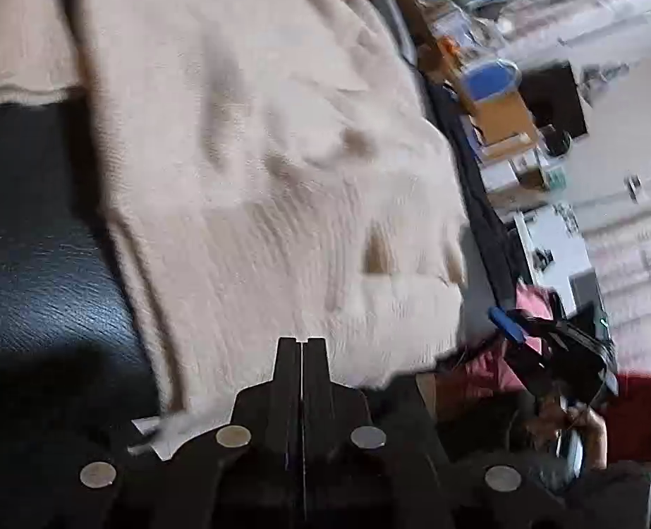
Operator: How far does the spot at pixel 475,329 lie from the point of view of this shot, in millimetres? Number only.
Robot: 552
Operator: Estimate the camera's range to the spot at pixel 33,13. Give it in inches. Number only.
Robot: 4.8
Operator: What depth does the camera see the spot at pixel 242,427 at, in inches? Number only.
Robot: 3.5
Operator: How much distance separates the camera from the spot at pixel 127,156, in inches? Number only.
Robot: 5.9
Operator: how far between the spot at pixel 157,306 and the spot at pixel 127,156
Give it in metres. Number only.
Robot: 0.059
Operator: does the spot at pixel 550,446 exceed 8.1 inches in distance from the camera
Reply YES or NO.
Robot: YES
